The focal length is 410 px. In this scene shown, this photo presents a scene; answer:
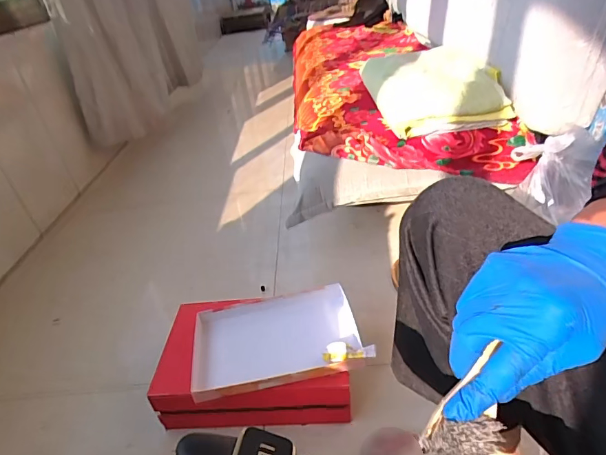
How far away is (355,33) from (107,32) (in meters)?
0.95

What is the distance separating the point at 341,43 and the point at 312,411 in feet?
4.63

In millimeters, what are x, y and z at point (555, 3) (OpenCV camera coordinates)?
(496, -439, 815)

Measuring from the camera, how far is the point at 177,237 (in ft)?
4.04

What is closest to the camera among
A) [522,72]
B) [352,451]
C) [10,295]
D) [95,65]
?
[352,451]

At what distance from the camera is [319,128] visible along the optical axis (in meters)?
0.95

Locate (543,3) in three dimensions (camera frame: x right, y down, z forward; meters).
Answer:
(0.487, -0.454, 0.840)

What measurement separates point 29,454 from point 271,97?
192.5 cm

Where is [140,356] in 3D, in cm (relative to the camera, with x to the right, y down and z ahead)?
(-35.5, 28.1, 90.8)

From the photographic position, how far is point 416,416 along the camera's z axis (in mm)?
683

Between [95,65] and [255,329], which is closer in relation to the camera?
[255,329]

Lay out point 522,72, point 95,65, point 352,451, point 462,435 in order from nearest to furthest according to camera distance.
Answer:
point 462,435, point 352,451, point 522,72, point 95,65

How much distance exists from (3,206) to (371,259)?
1.05 metres

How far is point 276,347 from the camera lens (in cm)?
75.9

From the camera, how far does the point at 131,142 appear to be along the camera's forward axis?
1.65 m

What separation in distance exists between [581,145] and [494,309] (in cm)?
72.7

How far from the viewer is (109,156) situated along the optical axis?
62.82 inches

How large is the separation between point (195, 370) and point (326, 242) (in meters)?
0.55

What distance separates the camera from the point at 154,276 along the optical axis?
3.514 ft

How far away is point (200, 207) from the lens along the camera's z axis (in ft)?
4.36

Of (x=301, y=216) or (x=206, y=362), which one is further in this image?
(x=301, y=216)

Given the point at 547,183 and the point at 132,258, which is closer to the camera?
the point at 547,183

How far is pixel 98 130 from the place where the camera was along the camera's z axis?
1.56m
